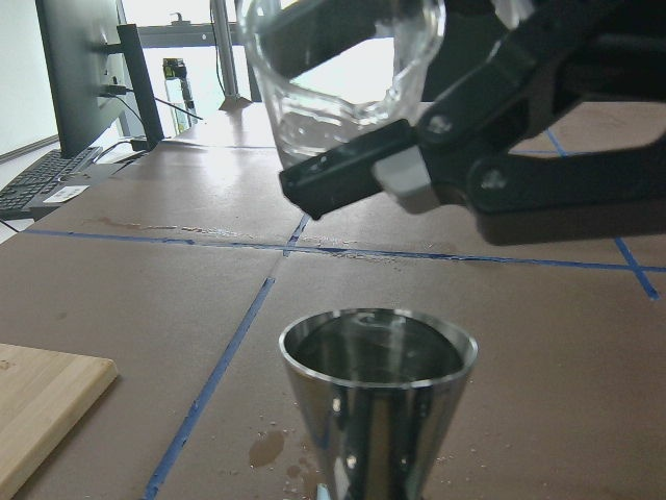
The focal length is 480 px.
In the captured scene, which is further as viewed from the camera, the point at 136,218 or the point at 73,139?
the point at 73,139

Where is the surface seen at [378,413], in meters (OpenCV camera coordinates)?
(0.014, 0.051, 0.155)

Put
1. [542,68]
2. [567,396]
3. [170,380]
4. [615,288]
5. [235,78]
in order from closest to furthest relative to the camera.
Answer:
[542,68] → [567,396] → [170,380] → [615,288] → [235,78]

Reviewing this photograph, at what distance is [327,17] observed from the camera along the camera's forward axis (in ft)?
0.500

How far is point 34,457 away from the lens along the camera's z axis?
0.340 meters

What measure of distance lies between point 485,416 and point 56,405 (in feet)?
1.081

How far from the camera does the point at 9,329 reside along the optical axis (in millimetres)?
491

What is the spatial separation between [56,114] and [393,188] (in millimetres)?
875

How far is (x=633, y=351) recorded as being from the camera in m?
0.419

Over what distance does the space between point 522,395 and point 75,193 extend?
2.803 feet

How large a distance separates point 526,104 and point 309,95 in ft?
0.232

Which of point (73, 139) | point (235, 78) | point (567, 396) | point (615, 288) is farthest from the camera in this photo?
point (235, 78)

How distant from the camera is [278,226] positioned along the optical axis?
0.667 meters

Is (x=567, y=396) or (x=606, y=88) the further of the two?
(x=567, y=396)

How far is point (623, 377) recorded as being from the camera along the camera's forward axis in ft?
1.291

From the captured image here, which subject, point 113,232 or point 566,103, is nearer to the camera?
point 566,103

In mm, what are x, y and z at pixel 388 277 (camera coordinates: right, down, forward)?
(62, 28, 543)

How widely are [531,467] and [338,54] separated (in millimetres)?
301

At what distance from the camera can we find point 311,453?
1.134 ft

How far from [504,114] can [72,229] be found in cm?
70.5

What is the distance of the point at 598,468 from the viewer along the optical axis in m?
0.324

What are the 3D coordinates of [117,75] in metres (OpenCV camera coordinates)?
(-0.493, -0.403, 1.100)

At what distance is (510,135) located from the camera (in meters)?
0.128
